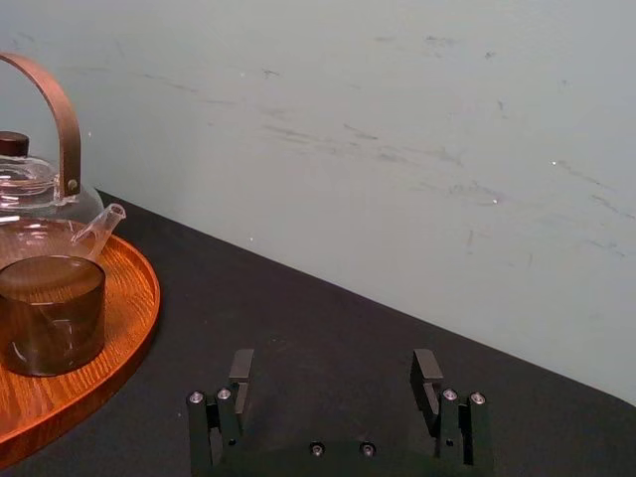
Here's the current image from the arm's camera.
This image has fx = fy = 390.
Question: What's the camera's distance to pixel 292,50 in mm? Roughly is fine. Tell me briefly.
Answer: Roughly 426 millimetres.

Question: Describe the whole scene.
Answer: A black surface meets a pale grey wall marked with scuffs and scratches. On the left, a round reddish-brown wooden tray holds a transparent teapot with a brown arched handle and a smoked cylindrical glass. The two black fingers of a gripper reach in from the bottom edge, with nothing between them.

Question: Which is closest to the camera between the tray located at 129,298 and pixel 348,315? Tell me briefly.
Answer: The tray located at 129,298 is in front.

Question: pixel 44,110 or pixel 416,301 nearer to camera
Tell me briefly.
Answer: Pixel 416,301 sits closer.

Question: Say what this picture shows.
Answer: A clear teapot and a dark smoked glass sit on a round wooden tray at the left of a black surface, with an open black gripper at the bottom.

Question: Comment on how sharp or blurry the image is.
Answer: The image is reasonably clear, though slightly soft and grainy.

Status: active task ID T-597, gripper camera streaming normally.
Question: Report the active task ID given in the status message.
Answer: The active task ID is T-597.

